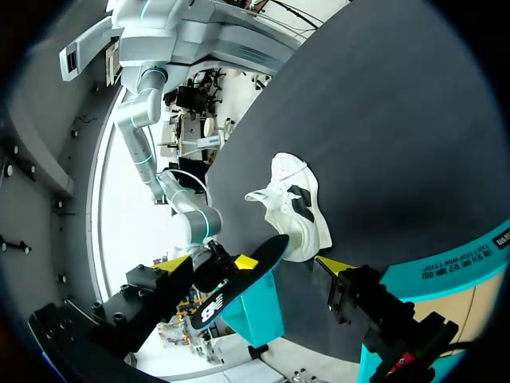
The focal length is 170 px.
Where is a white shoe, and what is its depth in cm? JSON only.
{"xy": [289, 197], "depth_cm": 37.8}
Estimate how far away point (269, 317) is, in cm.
49.7
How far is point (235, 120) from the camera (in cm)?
255.4
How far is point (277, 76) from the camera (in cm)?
49.1
